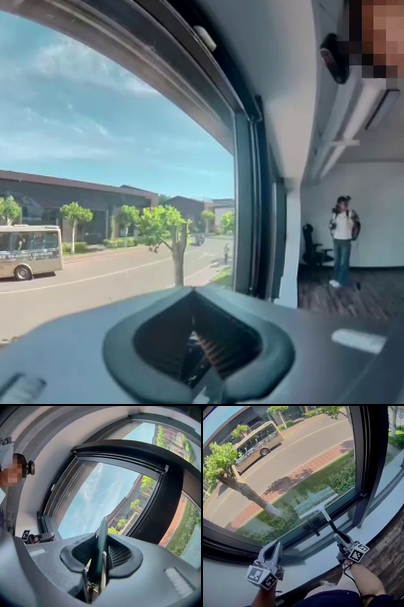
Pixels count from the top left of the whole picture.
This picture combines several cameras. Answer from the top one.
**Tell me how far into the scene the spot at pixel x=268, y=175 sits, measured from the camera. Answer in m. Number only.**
0.630

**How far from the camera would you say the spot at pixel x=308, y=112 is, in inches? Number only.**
24.7

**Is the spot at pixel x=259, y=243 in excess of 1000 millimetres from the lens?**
Nope.

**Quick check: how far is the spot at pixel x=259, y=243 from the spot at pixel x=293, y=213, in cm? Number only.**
213.0

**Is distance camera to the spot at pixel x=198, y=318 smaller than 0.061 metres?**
Nope.

